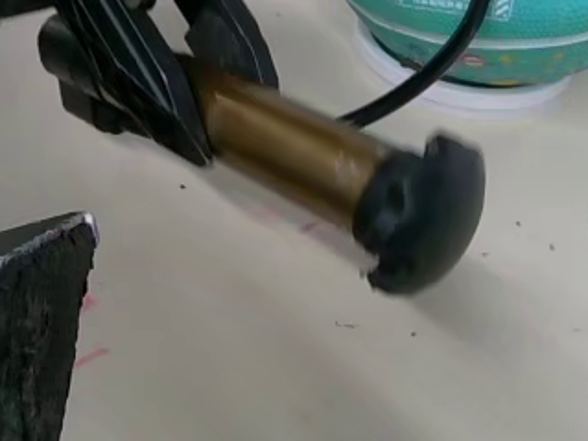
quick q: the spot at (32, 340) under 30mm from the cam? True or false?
false
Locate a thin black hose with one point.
(432, 65)
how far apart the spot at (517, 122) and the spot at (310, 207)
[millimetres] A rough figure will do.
roughly 176mm
